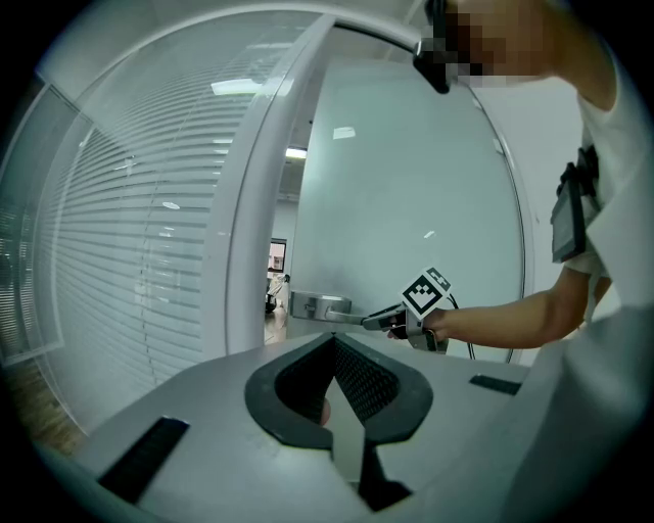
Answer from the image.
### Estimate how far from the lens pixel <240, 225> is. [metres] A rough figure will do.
The camera is 0.19 metres from pixel <240, 225>.

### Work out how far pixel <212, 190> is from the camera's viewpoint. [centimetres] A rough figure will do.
19 centimetres, roughly.

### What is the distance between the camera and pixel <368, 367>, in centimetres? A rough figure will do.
Its depth is about 7 centimetres.

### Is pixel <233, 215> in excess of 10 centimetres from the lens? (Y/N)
Y.

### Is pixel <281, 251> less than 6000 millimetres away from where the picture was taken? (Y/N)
Y.

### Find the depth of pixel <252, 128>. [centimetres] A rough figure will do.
It's 20 centimetres away.

